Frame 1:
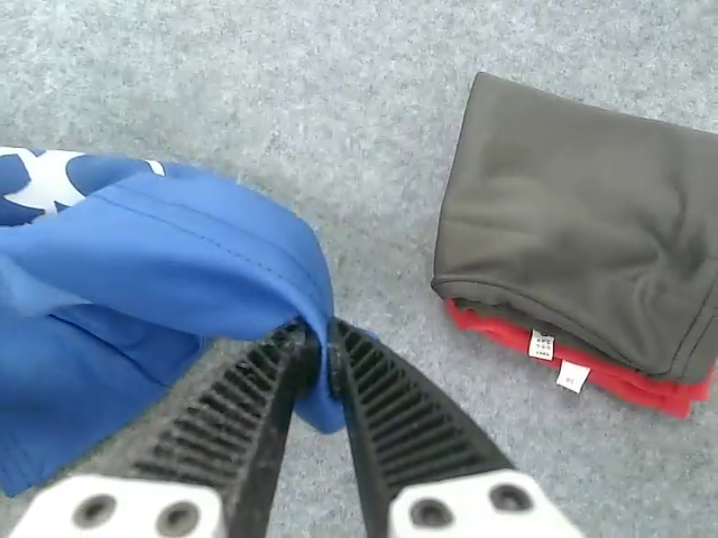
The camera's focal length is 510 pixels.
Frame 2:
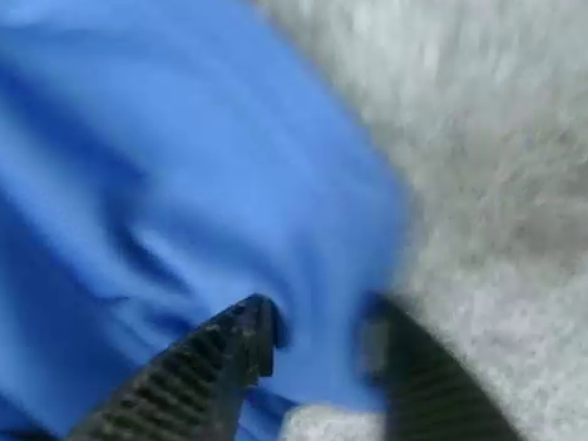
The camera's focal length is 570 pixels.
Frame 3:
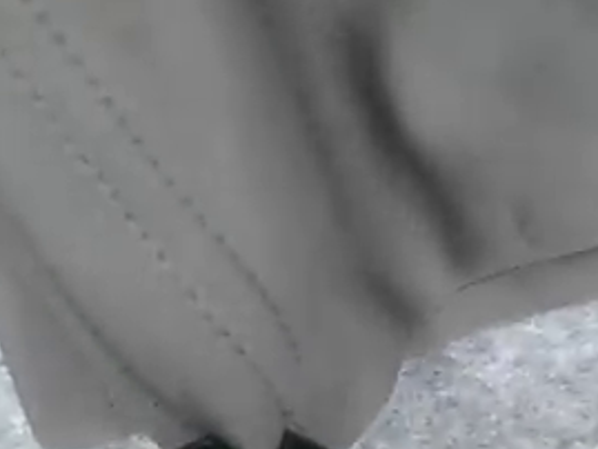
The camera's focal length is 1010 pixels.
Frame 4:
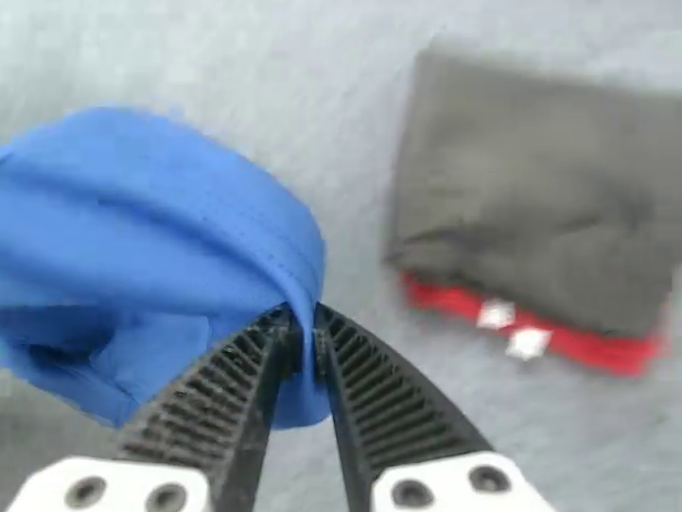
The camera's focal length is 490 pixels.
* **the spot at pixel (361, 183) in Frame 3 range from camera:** 140 millimeters
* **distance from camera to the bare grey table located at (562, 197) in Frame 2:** 123 millimeters
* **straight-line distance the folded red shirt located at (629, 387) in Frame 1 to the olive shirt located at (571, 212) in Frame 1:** 109 millimeters
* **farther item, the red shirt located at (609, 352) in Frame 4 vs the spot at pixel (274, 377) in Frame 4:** the red shirt located at (609, 352) in Frame 4
